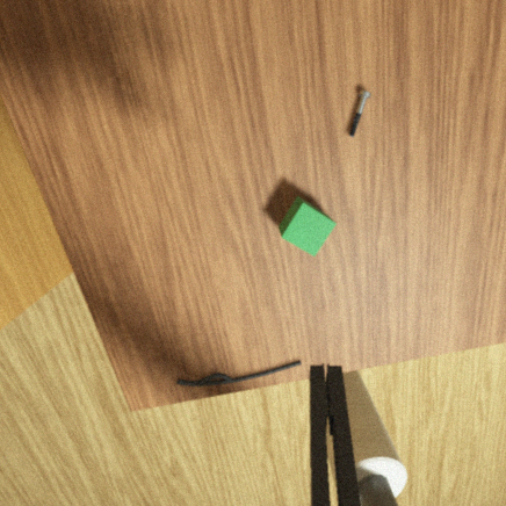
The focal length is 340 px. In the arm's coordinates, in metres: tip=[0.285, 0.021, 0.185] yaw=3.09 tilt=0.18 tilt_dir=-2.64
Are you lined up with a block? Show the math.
Block: at (305, 226)
Spot straight below the gripper: (281, 239)
Error right in the image ~ 0.017 m
Error up in the image ~ 0.019 m
Image right, in the arm's axes = (cos(yaw), sin(yaw)) = (cos(3.09), sin(3.09)) = (-0.999, 0.052)
Image up, in the arm's axes = (-sin(yaw), cos(yaw)) = (-0.052, -0.999)
Move = error right * image right + error up * image up = 0.017 * (-0.999, 0.052) + 0.019 * (-0.052, -0.999) = (-0.018, -0.018) m
New position = tip + move = (0.285, 0.021) + (-0.018, -0.018) = (0.267, 0.003) m
Length of the move = sqrt((-0.018)**2 + (-0.018)**2) = 0.025 m
Lined up (within 0.02 m)? 0.025 >= 0.02, so no
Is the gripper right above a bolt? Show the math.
Bolt: at (359, 110)
Spot straight below the gripper: (281, 239)
Error right in the image ~ 0.061 m
Error up in the image ~ 0.103 m
Image right, in the arm's axes = (cos(yaw), sin(yaw)) = (cos(3.09), sin(3.09)) = (-0.999, 0.052)
Image up, in the arm's axes = (-sin(yaw), cos(yaw)) = (-0.052, -0.999)
Move = error right * image right + error up * image up = 0.061 * (-0.999, 0.052) + 0.103 * (-0.052, -0.999) = (-0.066, -0.100) m
New position = tip + move = (0.285, 0.021) + (-0.066, -0.100) = (0.219, -0.079) m
Length of the move = sqrt((-0.066)**2 + (-0.100)**2) = 0.120 m
Lined up (within 0.02 m)? 0.120 >= 0.02, so no
